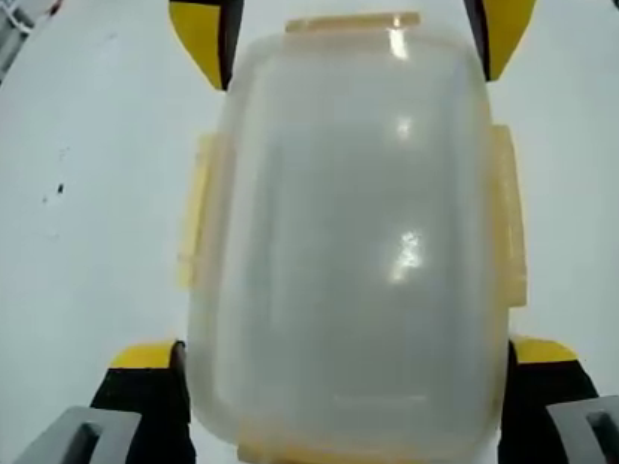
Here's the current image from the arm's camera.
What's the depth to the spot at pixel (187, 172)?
20.8 centimeters
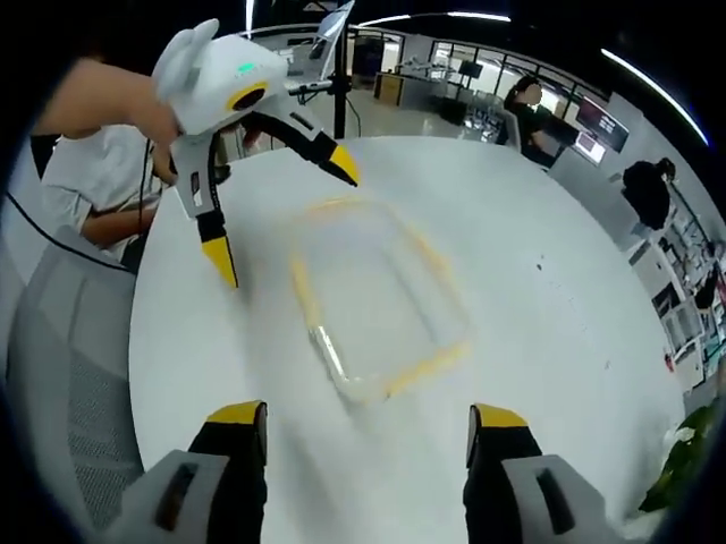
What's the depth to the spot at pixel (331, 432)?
17.1 centimeters
